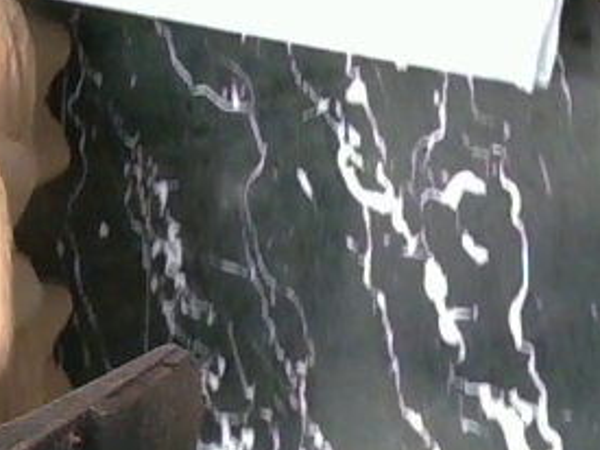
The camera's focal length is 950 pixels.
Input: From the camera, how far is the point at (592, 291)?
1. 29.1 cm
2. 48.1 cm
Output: 1
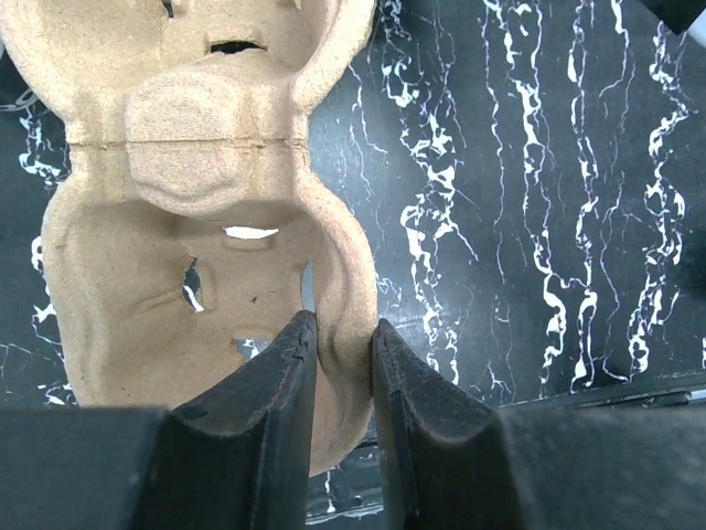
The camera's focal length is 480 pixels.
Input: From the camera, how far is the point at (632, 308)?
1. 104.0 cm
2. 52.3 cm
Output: 2
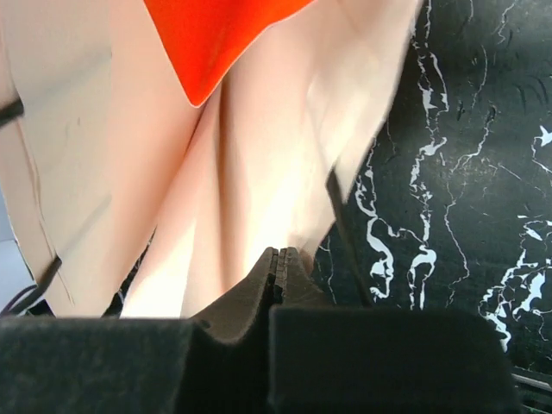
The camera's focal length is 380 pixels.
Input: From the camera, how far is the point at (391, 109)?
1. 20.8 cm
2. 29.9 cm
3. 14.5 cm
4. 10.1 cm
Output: 2
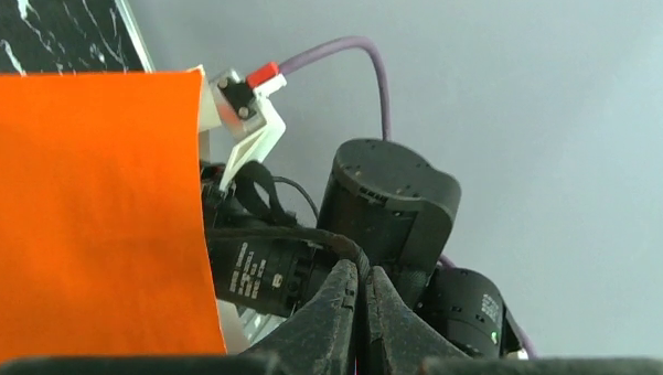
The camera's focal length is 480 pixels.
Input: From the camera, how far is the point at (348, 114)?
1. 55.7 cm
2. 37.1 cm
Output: 1
